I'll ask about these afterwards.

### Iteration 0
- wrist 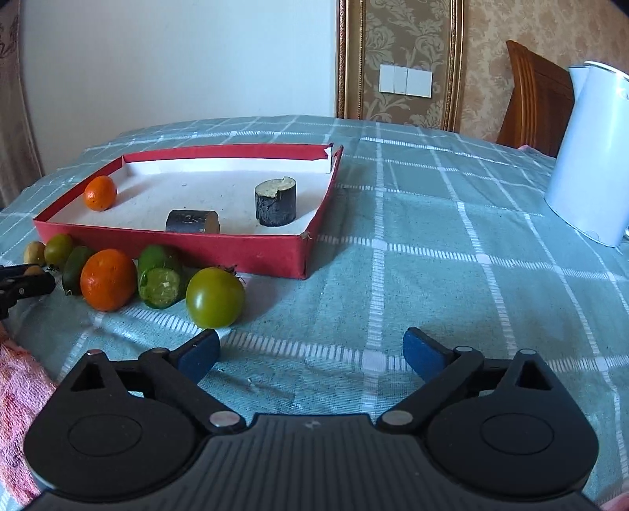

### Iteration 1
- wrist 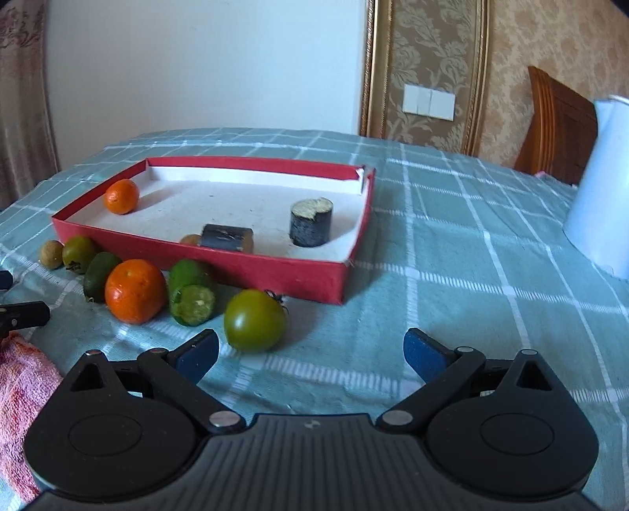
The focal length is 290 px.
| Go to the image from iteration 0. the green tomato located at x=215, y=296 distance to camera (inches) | 5.9 |
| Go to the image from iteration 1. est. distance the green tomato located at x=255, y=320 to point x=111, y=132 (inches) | 44.3 |

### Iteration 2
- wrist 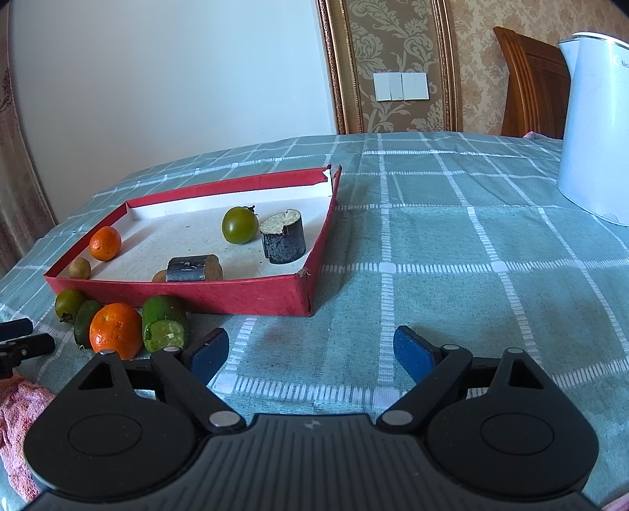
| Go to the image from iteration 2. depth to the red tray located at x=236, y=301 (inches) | 7.2 |
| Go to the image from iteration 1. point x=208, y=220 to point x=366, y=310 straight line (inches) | 7.1 |
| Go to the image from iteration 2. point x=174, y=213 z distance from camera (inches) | 14.5 |
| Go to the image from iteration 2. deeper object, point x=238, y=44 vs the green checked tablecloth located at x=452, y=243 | point x=238, y=44 |
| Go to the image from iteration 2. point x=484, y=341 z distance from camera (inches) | 5.7 |
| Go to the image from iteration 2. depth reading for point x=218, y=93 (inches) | 30.9 |
